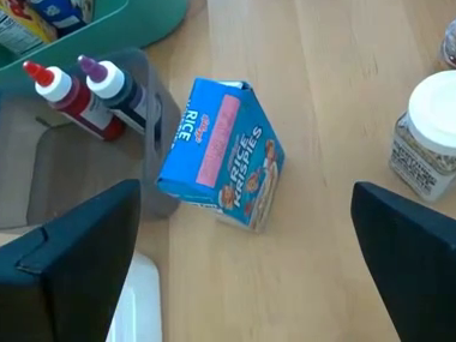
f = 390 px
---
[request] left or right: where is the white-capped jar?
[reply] Right
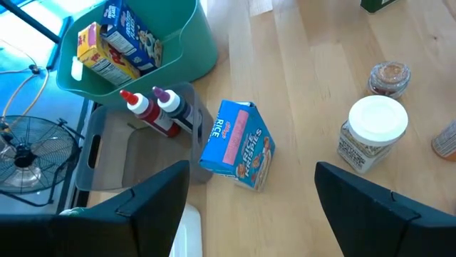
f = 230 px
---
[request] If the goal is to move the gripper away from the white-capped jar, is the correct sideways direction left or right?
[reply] Left
